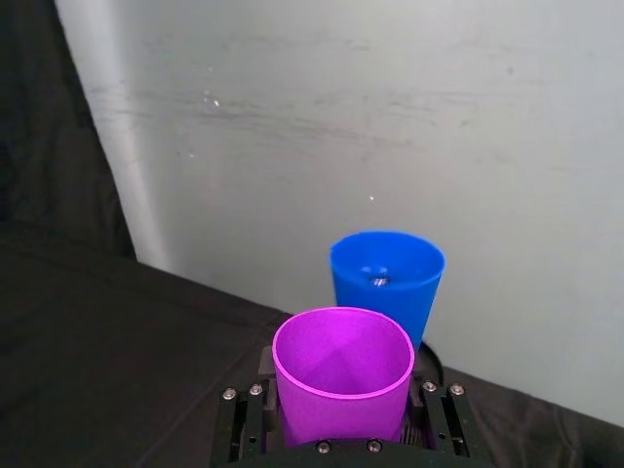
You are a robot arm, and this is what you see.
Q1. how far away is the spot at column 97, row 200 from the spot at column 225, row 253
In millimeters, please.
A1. 299 mm.

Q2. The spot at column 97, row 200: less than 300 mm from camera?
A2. No.

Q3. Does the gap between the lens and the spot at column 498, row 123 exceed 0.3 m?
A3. Yes.

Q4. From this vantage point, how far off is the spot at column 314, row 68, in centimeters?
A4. 62 cm.

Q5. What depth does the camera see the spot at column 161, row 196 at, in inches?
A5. 36 in.

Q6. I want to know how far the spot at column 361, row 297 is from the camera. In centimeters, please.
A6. 19 cm.

